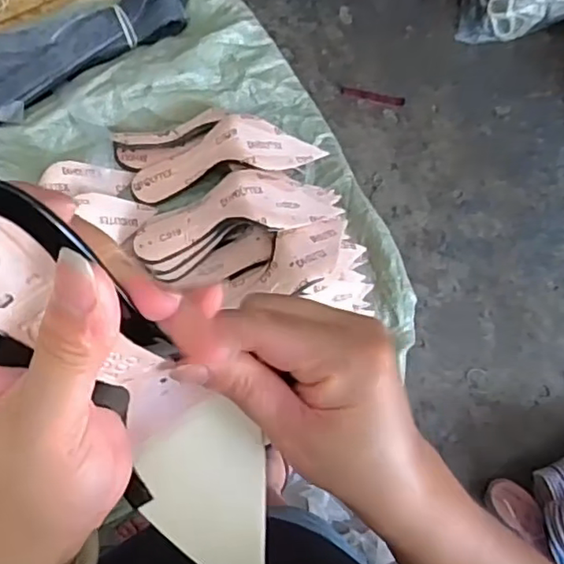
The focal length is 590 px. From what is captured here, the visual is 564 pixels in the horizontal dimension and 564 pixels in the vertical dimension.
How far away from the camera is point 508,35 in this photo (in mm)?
1872

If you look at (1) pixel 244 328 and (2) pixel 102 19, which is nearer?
(1) pixel 244 328

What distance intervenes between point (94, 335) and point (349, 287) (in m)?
0.600

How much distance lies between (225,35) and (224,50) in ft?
0.060

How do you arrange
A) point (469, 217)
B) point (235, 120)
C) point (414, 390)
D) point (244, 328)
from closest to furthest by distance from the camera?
point (244, 328) → point (235, 120) → point (414, 390) → point (469, 217)

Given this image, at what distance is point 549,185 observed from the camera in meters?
1.778

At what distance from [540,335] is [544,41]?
2.703 feet

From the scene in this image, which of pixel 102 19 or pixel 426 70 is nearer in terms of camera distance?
pixel 102 19

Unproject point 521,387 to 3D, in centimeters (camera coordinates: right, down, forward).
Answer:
(62.8, 29.2, 162.4)

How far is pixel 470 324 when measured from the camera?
1.631m

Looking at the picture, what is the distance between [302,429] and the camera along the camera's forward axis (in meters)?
0.235

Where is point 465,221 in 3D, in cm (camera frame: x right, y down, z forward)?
(48.8, -14.7, 172.7)

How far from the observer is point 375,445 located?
0.238 metres

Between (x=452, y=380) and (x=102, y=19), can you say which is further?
(x=452, y=380)

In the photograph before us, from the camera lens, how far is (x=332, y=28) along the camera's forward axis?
1840 mm

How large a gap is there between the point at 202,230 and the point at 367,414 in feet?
1.686

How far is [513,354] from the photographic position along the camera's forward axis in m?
1.620

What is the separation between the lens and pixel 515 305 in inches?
65.56

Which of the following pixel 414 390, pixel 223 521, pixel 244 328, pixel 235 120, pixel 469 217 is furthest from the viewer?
pixel 469 217

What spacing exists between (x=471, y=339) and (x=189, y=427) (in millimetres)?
1459

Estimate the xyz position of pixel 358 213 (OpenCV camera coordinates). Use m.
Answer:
(0.098, -0.083, 0.826)

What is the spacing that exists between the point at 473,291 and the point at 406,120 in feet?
1.677

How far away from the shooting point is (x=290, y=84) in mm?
859
